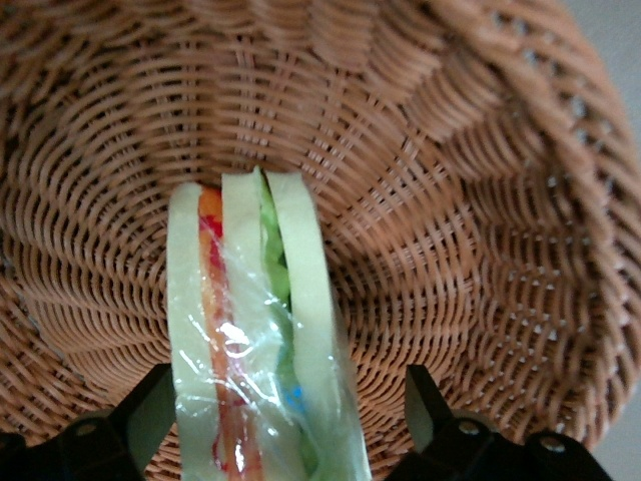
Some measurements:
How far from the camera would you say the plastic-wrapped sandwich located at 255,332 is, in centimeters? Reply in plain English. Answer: Somewhere near 11.4 centimeters.
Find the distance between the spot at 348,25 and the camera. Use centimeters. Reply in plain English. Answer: Its depth is about 10.6 centimeters.
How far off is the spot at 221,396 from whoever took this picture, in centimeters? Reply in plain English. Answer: Depth: 10.9 centimeters.
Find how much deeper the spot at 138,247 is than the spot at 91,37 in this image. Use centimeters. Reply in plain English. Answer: I'd say 3.8 centimeters.
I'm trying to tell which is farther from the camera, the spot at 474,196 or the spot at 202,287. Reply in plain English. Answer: It would be the spot at 474,196.
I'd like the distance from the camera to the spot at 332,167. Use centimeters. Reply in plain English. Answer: 14.4 centimeters.
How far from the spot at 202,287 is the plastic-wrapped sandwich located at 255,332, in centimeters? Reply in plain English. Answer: Estimated: 2.1 centimeters.
